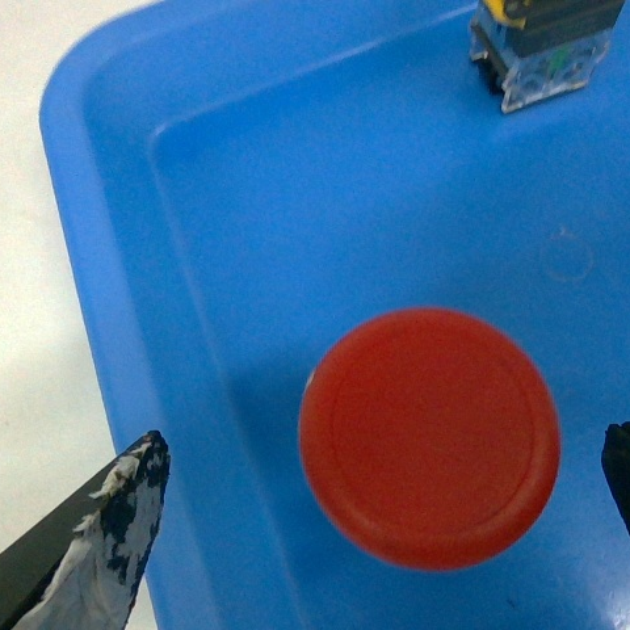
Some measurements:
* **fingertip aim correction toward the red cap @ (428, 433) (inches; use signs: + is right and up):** +0.1, +0.6
